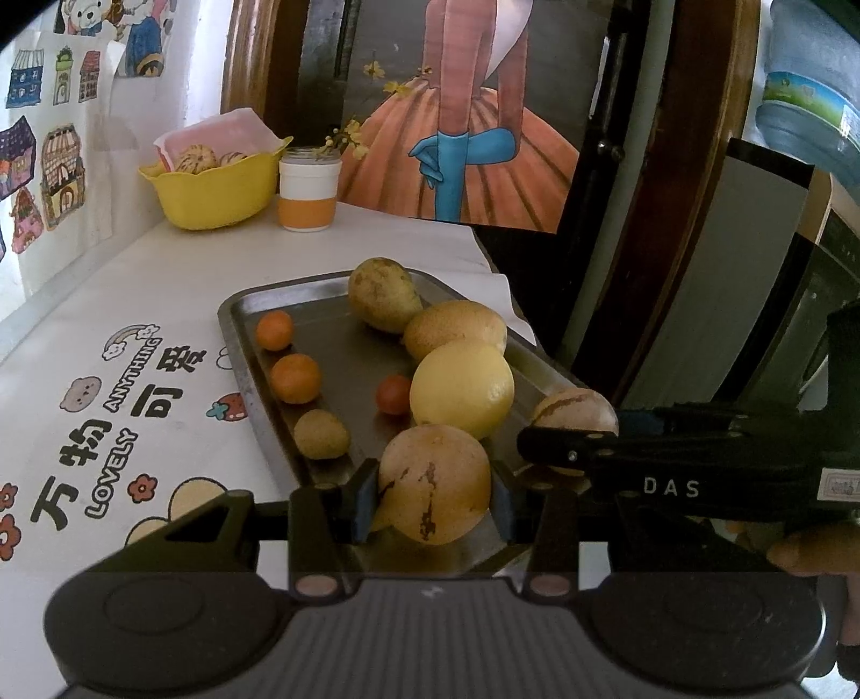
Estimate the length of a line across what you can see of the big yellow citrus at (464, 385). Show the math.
Actual size: about 5.6 cm
Edge pixels: (415, 373), (514, 398)
Size in pixels = sqrt((514 - 415)^2 + (398 - 373)^2) = 102 px
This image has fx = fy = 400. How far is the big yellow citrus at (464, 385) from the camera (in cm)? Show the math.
Depth = focal length * actual size / size in pixels = 400 * 5.6 / 102 = 22.0 cm
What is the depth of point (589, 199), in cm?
95.7
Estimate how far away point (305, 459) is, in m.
0.200
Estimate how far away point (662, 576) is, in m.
0.055
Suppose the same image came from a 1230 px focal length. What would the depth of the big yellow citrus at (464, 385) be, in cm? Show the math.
Depth = focal length * actual size / size in pixels = 1230 * 5.6 / 102 = 67.5 cm
